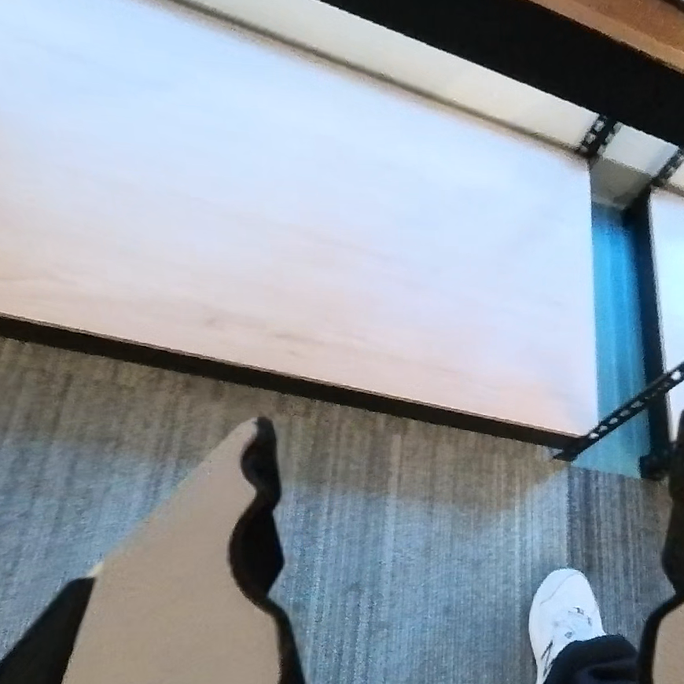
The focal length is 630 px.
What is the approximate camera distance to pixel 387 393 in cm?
92.7

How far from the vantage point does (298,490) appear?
92.3cm

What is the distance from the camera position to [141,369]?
0.978 metres

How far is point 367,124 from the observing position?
1175mm

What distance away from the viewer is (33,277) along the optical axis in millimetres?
917

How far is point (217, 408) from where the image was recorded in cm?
96.9

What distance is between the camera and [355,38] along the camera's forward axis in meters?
1.190
